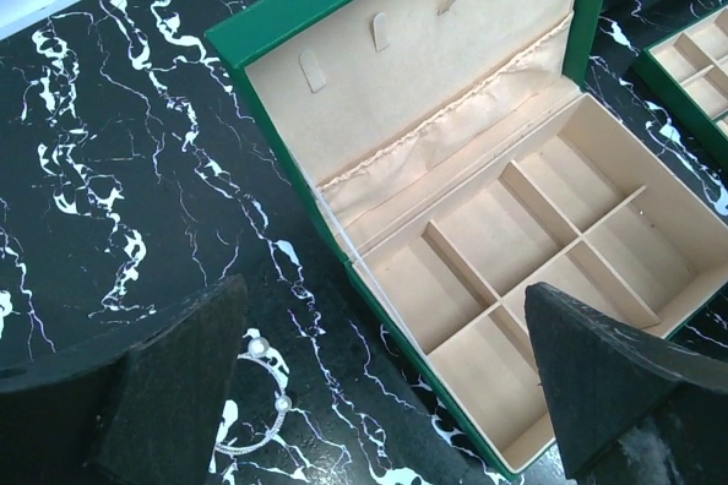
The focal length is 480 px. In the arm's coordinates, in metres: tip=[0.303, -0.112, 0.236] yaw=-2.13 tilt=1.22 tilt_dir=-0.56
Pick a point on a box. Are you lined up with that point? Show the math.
Box: at (717, 71)
Where the gripper would land if lowered straight down: (392, 361)
Gap right in the image ≈ 0.289 m
Gap up in the image ≈ 0.249 m
Image right, in the arm's axes = (cos(yaw), sin(yaw)) = (cos(-2.13), sin(-2.13)) = (-0.531, -0.848)
Image up, in the arm's axes = (-sin(yaw), cos(yaw)) = (0.848, -0.531)
Move = gap right * image right + gap up * image up = 0.289 * (-0.531, -0.848) + 0.249 * (0.848, -0.531) = (0.058, -0.377) m
New position = tip + move = (0.303, -0.112) + (0.058, -0.377) = (0.361, -0.489) m
Length of the move = sqrt(0.058^2 + (-0.377)^2) = 0.381 m
Lined up (within 0.02 m)? 0.381 >= 0.02, so no
